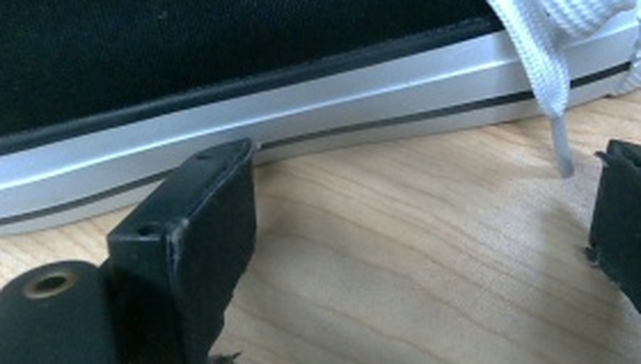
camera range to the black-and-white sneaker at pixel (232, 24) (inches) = 4
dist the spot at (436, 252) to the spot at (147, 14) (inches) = 3
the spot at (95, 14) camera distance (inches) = 3
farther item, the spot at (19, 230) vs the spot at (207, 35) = spot at (19, 230)
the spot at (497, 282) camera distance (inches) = 4
